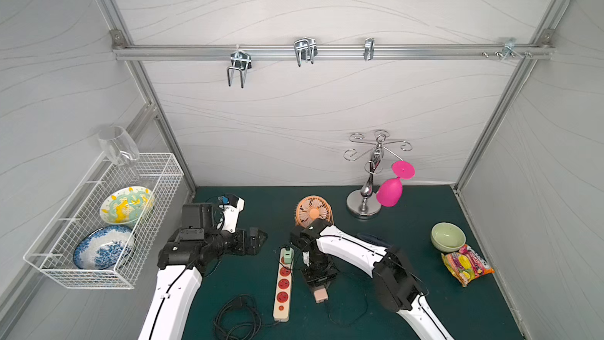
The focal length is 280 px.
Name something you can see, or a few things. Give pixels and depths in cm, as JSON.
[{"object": "clear glass cup", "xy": [113, 139], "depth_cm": 64.8}, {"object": "pink plastic wine glass", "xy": [389, 192], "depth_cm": 99.9}, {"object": "blue white patterned bowl", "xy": [105, 247], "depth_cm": 64.3}, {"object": "white wire basket", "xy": [106, 234], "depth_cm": 64.2}, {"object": "silver glass holder stand", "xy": [363, 204], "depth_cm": 116.2}, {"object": "yellow green patterned bowl", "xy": [128, 206], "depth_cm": 72.4}]
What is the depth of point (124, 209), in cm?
71.7
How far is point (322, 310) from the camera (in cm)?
89.2
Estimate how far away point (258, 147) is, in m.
1.100
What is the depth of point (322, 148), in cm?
112.7
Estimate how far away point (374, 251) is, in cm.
63.4
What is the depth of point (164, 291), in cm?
46.5
